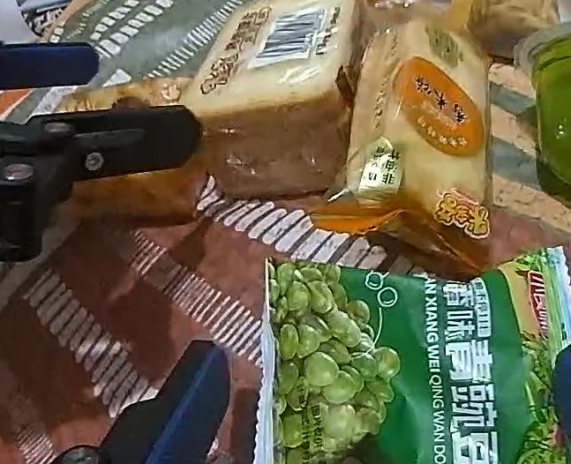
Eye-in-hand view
Operator: For this image, determine the depth of the green pea packet at (413,382).
Robot: 0.109 m
Operator: Give me the difference in range between the surface at (31,309) and the surface at (296,114), the first being farther.
Robot: 0.045 m
Operator: Report the depth value at the surface at (516,262).
Robot: 0.118 m
